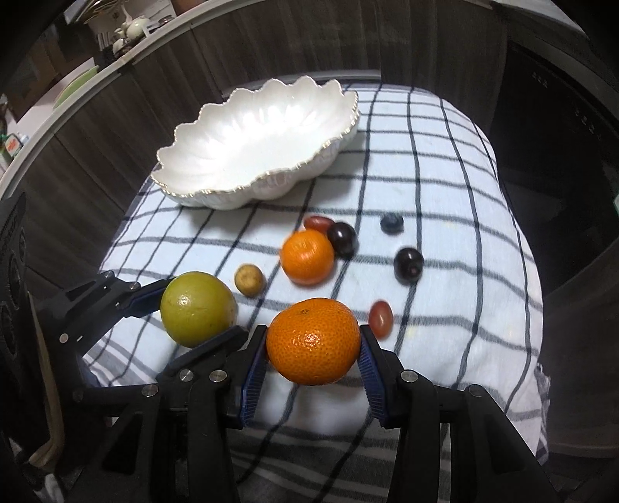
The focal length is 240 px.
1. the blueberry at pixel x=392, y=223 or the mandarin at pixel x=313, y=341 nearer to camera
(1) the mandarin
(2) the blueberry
1
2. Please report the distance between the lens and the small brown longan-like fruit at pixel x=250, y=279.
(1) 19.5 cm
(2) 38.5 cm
1
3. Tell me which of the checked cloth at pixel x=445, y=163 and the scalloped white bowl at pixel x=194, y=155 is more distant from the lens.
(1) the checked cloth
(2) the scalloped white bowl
2
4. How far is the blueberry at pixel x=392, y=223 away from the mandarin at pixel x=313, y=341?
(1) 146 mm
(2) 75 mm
1
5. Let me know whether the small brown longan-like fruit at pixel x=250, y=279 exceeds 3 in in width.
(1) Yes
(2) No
2
